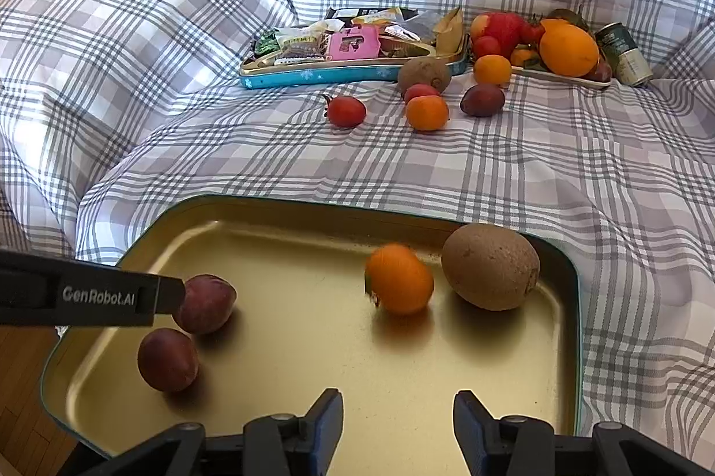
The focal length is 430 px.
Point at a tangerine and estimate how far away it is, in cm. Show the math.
Pixel: (399, 279)
Opposite edges: (371, 253), (425, 310)
Apparent span = sqrt((425 - 371)^2 + (310 - 253)^2) = 79 px
Physical span ≈ 4.6 cm
Distance from the camera = focal length * physical span / apparent span = 430 * 4.6 / 79 = 25.0 cm
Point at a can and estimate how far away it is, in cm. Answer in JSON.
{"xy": [626, 57], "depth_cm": 47.1}
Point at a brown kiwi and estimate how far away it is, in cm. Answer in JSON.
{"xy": [490, 266], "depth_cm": 23.8}
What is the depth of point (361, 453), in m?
0.214
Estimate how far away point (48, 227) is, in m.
0.406
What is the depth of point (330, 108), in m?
0.386
